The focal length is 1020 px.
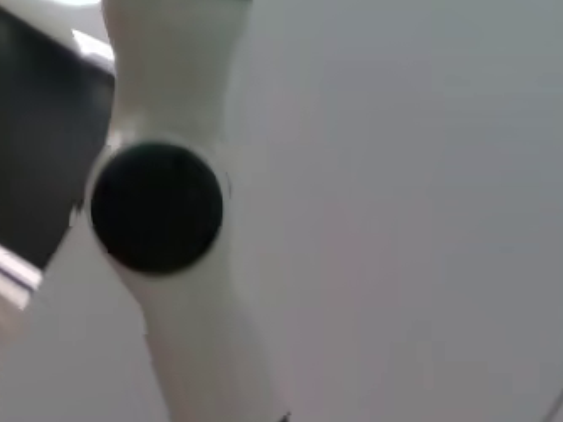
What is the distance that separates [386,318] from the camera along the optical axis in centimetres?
73.9

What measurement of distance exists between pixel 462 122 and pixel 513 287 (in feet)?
0.40

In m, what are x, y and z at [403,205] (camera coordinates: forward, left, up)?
(0.743, -0.088, 0.004)

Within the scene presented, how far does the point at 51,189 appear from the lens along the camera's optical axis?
4.38 metres

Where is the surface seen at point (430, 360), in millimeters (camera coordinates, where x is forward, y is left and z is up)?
(734, -107, -107)

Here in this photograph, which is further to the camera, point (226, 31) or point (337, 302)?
point (337, 302)

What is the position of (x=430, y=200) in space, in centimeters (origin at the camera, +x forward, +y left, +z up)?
(74.2, -10.7, 0.8)

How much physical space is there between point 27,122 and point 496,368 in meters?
3.91

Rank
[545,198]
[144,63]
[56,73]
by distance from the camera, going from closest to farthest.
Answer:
[144,63]
[545,198]
[56,73]

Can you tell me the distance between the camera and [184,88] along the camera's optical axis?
42.3 centimetres

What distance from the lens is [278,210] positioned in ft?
2.47

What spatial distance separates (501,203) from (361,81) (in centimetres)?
13.3

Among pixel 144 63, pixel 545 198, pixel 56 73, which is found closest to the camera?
pixel 144 63

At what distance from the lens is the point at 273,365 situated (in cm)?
74.3

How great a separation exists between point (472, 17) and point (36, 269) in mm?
3805

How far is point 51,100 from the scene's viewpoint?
4.40 meters

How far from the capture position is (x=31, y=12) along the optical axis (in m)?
4.42

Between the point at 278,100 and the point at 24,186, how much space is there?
3.80m

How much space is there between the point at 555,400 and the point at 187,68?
0.43 m

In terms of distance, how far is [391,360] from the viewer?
0.74 metres

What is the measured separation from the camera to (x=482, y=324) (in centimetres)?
73.3

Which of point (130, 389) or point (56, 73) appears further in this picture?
point (56, 73)
